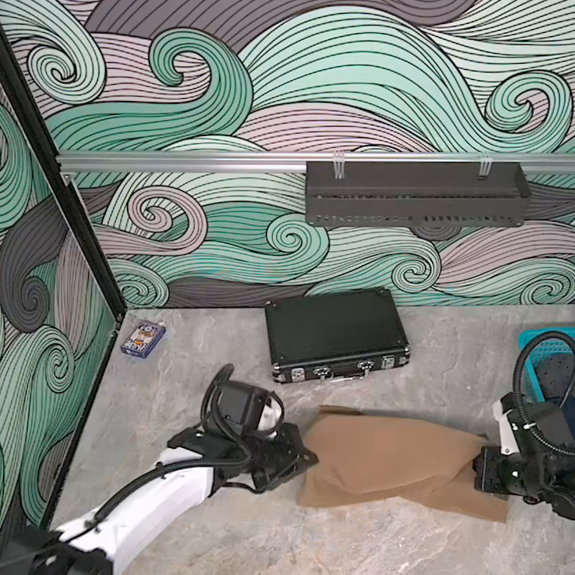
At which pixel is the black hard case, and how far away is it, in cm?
(341, 336), 112.5 cm
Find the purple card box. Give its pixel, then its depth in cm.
(144, 339), 116.2 cm
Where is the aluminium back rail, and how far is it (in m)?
(70, 163), 0.970 m
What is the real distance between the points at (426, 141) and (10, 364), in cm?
84.3
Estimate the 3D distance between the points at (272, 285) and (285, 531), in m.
0.574
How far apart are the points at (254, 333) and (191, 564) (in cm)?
52.7
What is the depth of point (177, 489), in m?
0.553
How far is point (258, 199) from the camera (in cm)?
105.7
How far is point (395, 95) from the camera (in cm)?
89.2
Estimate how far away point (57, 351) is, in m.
1.025
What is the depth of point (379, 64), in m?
0.849
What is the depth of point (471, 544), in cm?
87.7
